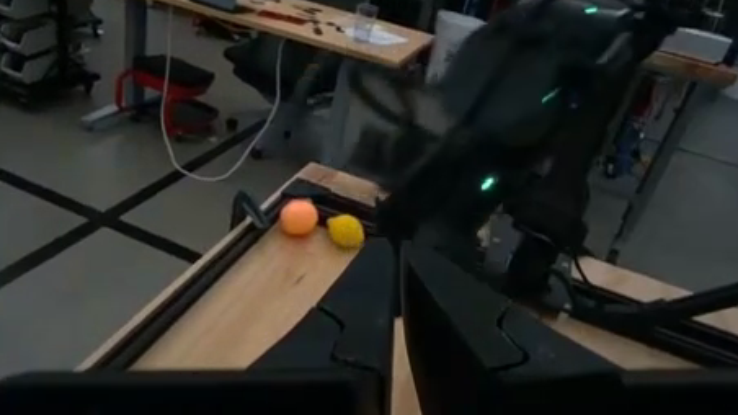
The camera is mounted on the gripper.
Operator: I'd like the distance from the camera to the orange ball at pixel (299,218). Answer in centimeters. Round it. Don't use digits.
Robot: seventy-three centimetres
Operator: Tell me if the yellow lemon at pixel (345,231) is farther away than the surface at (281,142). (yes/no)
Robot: no
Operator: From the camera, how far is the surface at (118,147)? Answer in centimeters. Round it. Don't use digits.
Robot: two hundred fifty-five centimetres
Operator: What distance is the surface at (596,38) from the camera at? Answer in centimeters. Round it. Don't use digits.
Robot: thirty-five centimetres
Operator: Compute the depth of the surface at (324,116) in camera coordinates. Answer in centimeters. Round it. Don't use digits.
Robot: three hundred four centimetres
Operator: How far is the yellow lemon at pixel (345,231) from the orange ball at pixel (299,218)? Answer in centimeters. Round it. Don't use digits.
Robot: seven centimetres
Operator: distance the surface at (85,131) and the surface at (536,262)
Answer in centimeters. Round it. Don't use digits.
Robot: two hundred fifty-seven centimetres
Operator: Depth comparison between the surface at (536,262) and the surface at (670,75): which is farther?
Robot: the surface at (670,75)
